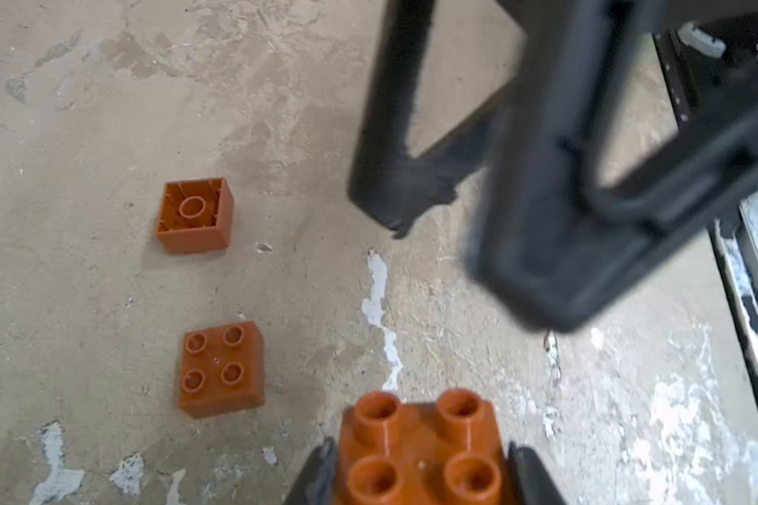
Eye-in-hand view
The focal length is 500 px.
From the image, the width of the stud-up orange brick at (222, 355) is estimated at 3.7 cm.
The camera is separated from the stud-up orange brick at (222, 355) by 22.5 cm.
